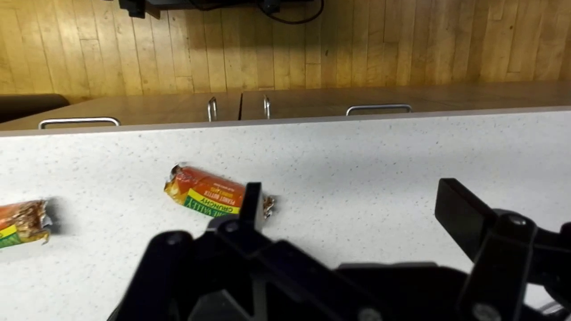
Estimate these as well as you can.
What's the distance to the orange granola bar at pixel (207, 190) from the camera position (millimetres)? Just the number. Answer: 352
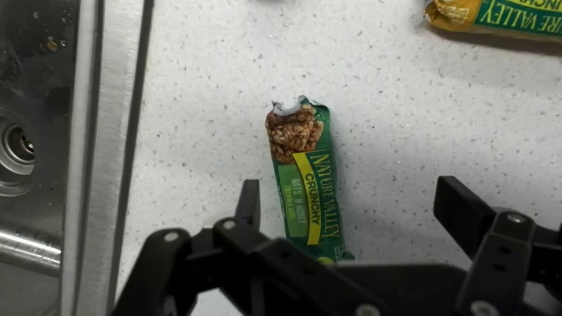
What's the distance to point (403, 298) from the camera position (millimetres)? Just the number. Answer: 82
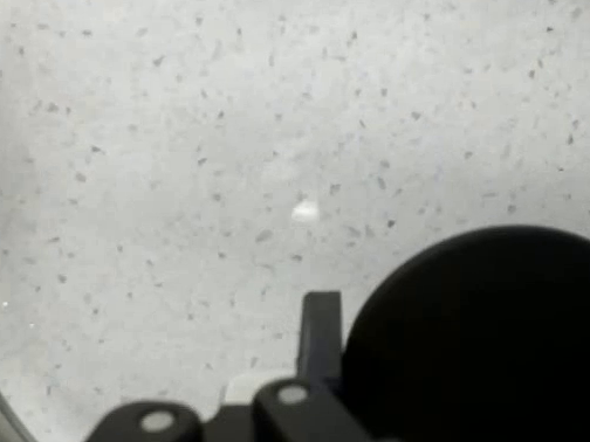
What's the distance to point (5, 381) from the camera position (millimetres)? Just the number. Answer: 287
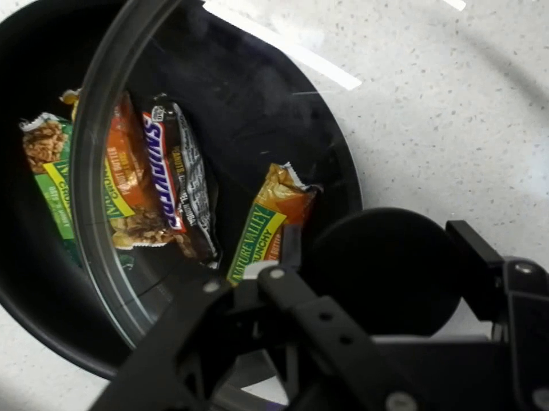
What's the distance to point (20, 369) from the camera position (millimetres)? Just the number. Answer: 427
